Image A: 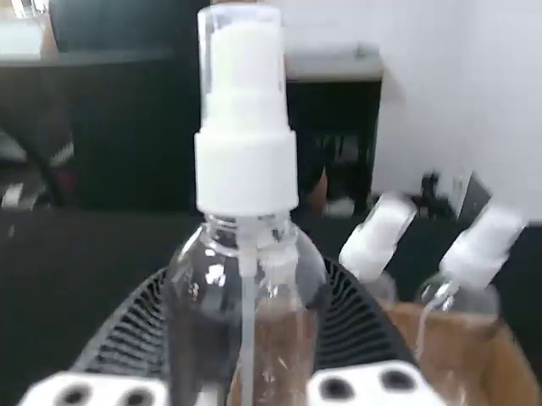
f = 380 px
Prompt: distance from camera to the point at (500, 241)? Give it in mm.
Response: 168 millimetres

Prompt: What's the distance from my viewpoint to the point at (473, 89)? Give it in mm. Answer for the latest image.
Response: 1258 millimetres

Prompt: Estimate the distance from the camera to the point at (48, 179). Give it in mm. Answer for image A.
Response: 769 millimetres

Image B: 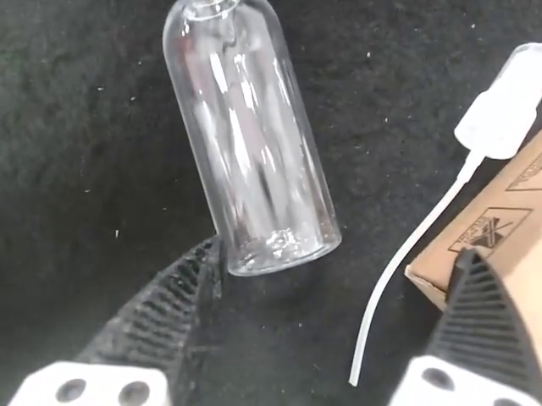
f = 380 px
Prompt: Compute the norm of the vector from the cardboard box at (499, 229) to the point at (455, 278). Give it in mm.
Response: 35 millimetres

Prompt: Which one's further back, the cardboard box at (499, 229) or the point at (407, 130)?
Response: the point at (407, 130)

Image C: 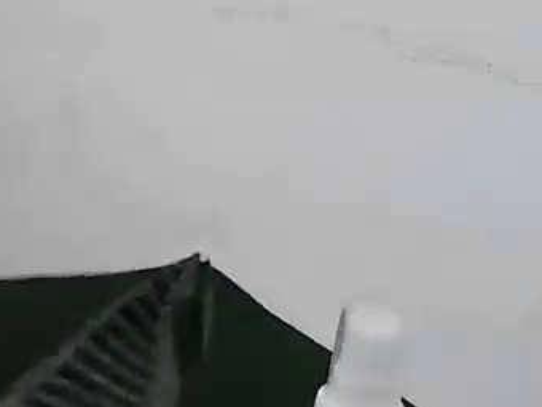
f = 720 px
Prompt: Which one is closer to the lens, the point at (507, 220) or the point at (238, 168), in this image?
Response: the point at (507, 220)

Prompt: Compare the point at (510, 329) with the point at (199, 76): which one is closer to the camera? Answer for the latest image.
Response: the point at (510, 329)

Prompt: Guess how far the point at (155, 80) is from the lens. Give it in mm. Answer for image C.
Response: 579 millimetres

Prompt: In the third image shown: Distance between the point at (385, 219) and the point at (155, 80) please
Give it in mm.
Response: 218 millimetres

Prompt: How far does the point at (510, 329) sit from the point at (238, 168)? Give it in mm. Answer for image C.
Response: 224 millimetres

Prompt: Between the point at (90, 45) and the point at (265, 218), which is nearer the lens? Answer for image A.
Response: the point at (265, 218)

